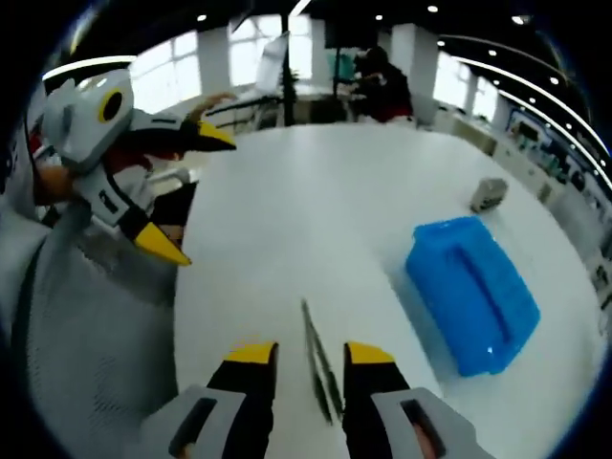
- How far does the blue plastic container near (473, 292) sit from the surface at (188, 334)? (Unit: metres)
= 0.327
